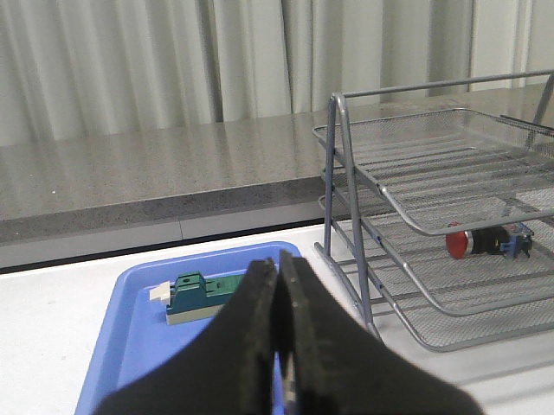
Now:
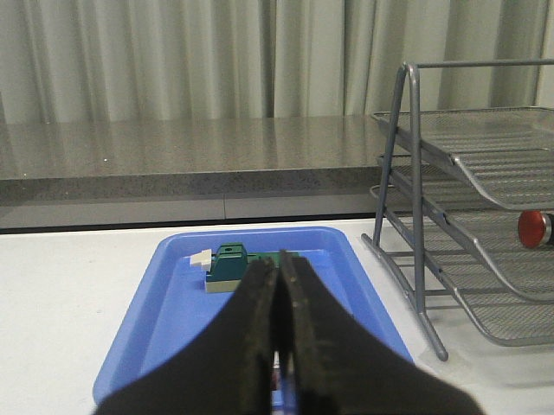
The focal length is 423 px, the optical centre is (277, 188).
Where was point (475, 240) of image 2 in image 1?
[405, 265]
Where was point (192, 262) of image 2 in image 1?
[152, 297]
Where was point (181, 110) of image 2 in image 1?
[128, 122]
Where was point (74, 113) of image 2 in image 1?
[16, 136]
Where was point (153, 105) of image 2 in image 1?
[99, 120]
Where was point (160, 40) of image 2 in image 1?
[98, 54]
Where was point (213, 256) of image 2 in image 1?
[172, 288]
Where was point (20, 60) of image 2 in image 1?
out of view
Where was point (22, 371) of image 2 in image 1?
out of view
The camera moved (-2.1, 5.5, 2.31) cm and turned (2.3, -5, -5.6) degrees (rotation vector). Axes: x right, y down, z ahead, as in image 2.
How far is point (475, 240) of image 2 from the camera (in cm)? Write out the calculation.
In image 1: (405, 265)
Lens distortion: small
Corrected for the turn = (405, 265) rotated by (-2.3, 5, 5.6) degrees = (438, 300)
Shift in y = 300 - 240 = 60 px
Pixels from centre = 300 - 188 = 112 px
Depth = (focal length * move down - pixels from centre * move ahead) / shift = (423 * 5.5 - 112 * 2.31) / 60 = (2326.5 - 258.72) / 60 = 2067.78 / 60 = 34.5 cm
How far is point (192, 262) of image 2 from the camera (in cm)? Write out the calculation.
In image 1: (152, 297)
Lens distortion: small
Corrected for the turn = (152, 297) rotated by (-2.3, 5, 5.6) degrees = (179, 302)
Shift in y = 302 - 262 = 40 px
Pixels from centre = 302 - 188 = 114 px
Depth = (focal length * move down - pixels from centre * move ahead) / shift = (423 * 5.5 - 114 * 2.31) / 40 = (2326.5 - 263.34) / 40 = 2063.16 / 40 = 51.6 cm
